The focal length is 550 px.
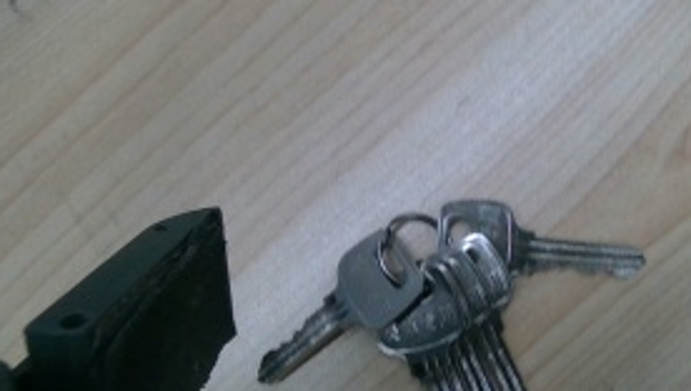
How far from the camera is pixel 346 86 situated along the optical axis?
153 millimetres

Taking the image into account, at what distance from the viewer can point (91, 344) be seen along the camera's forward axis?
64 millimetres

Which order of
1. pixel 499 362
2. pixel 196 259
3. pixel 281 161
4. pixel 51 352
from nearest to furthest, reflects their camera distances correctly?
pixel 51 352 → pixel 196 259 → pixel 499 362 → pixel 281 161

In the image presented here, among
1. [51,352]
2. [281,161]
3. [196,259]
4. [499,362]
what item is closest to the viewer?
[51,352]

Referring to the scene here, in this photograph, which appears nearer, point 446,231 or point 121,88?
point 446,231

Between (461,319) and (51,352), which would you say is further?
(461,319)

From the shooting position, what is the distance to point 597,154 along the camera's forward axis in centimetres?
13.5

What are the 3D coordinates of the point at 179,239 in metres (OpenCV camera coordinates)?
(-0.025, 0.007, 0.085)

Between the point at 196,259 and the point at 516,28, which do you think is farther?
the point at 516,28

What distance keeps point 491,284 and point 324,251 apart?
1.77 inches

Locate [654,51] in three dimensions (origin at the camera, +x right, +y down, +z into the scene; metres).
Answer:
(0.081, -0.038, 0.135)

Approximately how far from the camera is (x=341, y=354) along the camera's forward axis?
0.14 meters

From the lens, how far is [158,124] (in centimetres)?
16.4

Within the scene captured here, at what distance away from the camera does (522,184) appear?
0.14 metres

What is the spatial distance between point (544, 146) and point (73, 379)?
0.12 m

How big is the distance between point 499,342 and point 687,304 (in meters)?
0.05

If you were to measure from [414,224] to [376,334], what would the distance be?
3.0cm

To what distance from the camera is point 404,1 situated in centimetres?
15.3

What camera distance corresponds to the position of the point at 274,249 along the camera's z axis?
15.0 cm

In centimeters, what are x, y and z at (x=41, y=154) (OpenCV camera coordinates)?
(-9.0, -1.2, 17.2)

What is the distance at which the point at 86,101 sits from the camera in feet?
0.56

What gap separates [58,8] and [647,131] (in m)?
0.18

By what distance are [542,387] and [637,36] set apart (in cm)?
9.5
